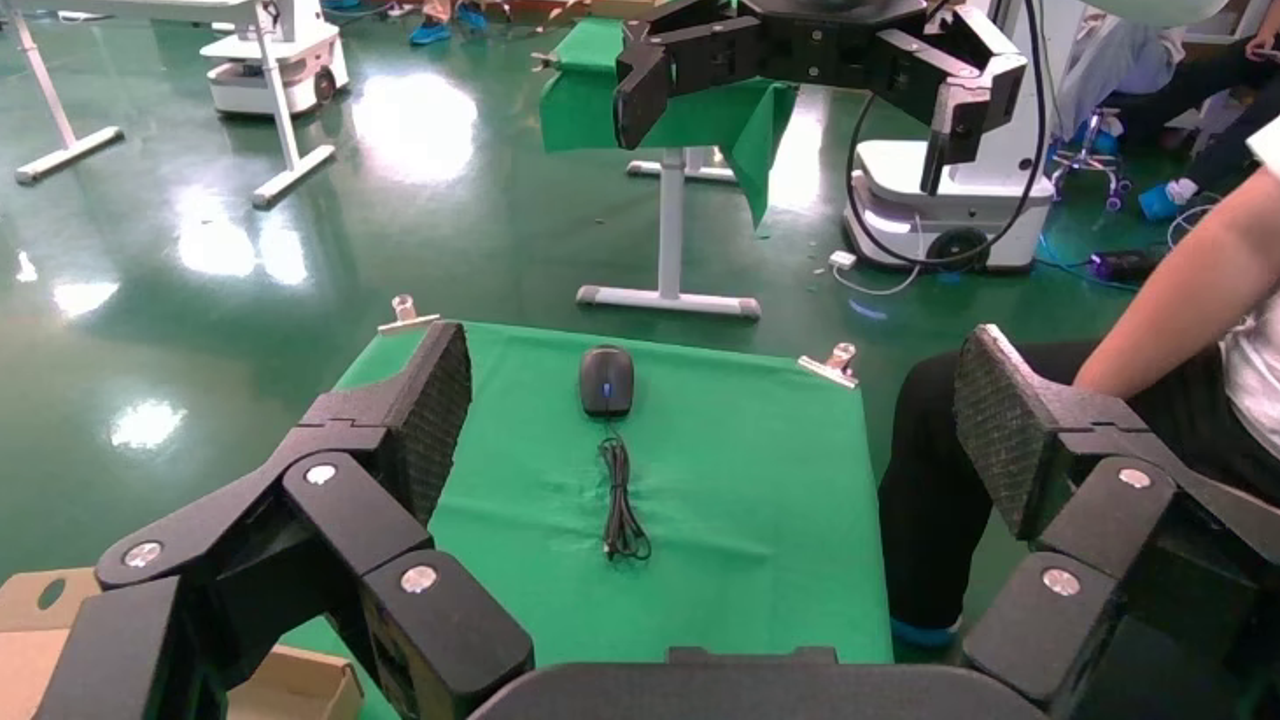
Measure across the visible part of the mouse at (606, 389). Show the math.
Real span ≈ 8.2 cm
Edge pixels: (606, 345), (606, 416)
Span in pixels = 416 − 345 = 71 px
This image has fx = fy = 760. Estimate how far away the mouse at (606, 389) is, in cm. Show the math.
Distance from the camera = focal length × real span ÷ span in pixels = 760 × 8.2 ÷ 71 = 87.8 cm
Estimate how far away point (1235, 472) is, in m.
0.62
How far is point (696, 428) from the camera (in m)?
0.83
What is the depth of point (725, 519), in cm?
72.3
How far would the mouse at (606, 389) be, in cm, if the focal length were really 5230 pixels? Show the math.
Distance from the camera = focal length × real span ÷ span in pixels = 5230 × 8.2 ÷ 71 = 604.0 cm
